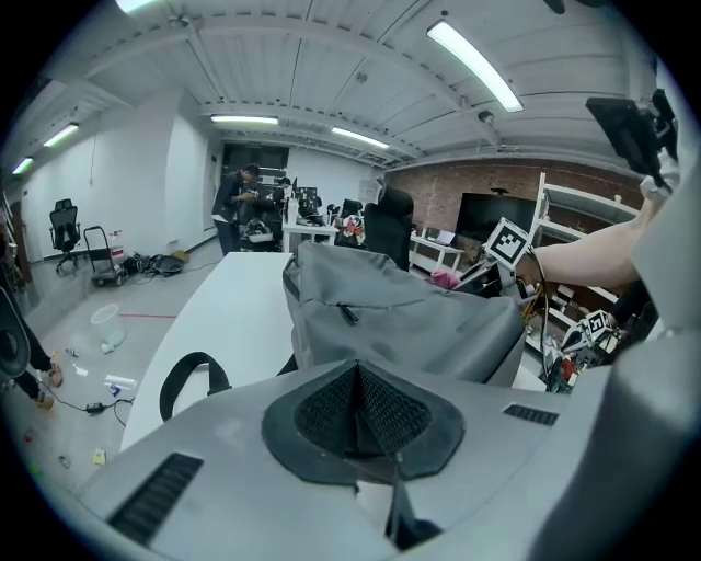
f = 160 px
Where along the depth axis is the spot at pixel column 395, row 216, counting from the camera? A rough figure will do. From the viewpoint of this photo, the spot at pixel column 395, row 216 is 93 centimeters away.
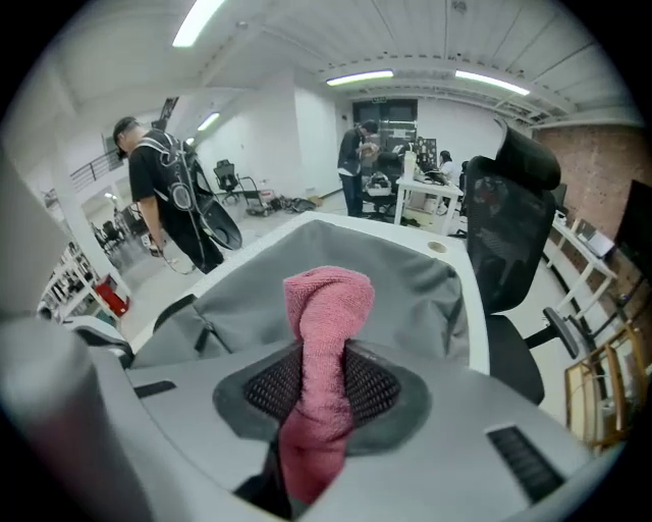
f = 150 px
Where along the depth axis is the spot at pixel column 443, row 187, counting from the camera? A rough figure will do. From the viewpoint of this photo, the spot at pixel column 443, row 187 is 112 centimeters away.
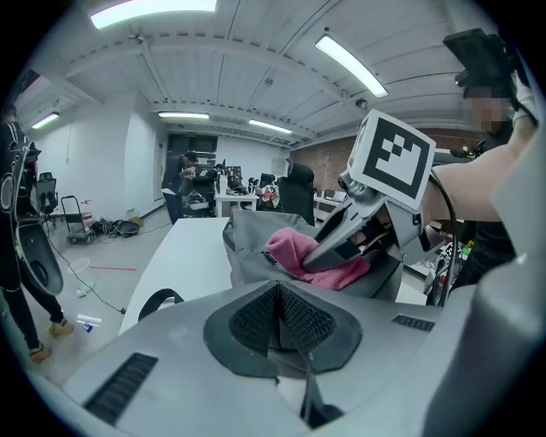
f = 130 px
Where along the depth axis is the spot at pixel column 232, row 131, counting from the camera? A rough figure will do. From the viewpoint of this photo, the spot at pixel column 232, row 131 is 391 centimeters away.
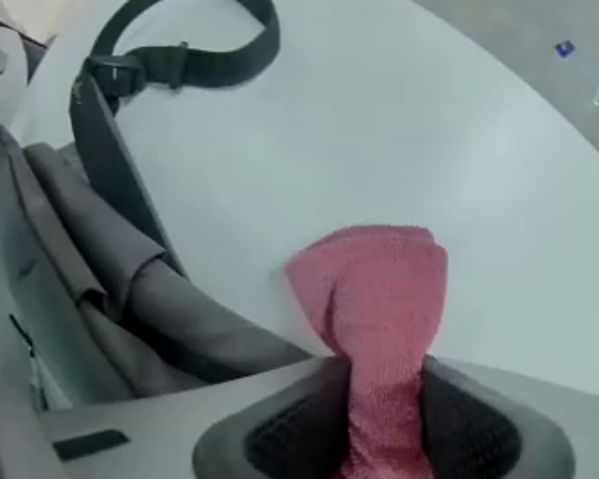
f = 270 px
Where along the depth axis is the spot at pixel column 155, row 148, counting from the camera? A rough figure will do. From the viewpoint of this photo, the spot at pixel column 155, row 148 is 18 centimeters away.
